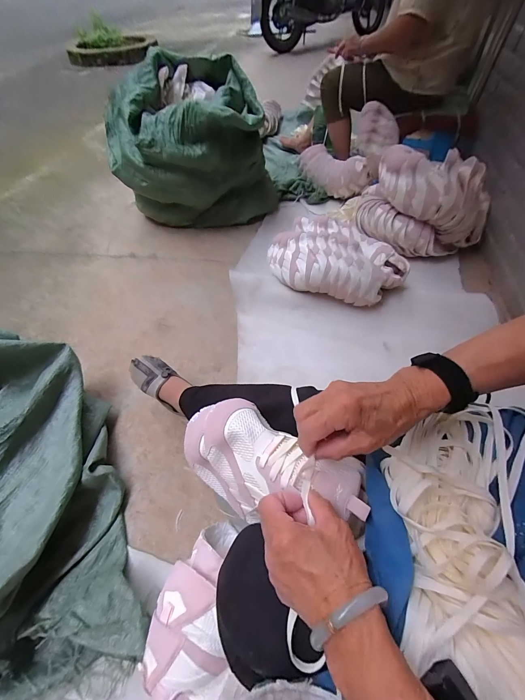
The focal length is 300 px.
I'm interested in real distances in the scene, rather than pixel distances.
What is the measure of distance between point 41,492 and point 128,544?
197 millimetres

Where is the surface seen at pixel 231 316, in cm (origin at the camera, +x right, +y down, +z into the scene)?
(-10.1, -11.2, 100.4)

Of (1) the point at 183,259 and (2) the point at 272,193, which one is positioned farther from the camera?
(2) the point at 272,193

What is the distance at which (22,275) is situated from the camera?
3.977ft

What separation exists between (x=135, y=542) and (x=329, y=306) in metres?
0.805

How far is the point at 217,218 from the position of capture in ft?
4.594

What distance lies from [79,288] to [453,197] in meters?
1.354

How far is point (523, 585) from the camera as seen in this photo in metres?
0.257

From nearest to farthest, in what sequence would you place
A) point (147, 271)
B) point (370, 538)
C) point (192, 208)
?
point (370, 538)
point (147, 271)
point (192, 208)

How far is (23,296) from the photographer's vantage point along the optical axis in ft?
3.776

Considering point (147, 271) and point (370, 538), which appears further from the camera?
point (147, 271)

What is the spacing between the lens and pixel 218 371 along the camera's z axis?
0.864 metres

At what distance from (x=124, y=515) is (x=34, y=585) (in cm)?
16.9

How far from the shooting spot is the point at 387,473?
13.48 inches

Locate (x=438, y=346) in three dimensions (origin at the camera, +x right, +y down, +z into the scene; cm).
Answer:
(50.6, -1.0, 87.2)

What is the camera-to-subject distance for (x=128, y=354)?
913 mm

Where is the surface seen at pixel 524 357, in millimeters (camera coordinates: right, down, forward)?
(228, 7, 265)

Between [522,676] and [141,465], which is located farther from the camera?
[141,465]

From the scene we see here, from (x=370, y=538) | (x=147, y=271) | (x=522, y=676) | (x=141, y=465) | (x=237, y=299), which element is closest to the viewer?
(x=522, y=676)

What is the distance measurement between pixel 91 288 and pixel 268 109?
189.2 cm

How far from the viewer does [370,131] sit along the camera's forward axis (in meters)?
1.246

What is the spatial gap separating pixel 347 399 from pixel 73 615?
58.8 centimetres

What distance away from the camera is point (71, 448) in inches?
24.89
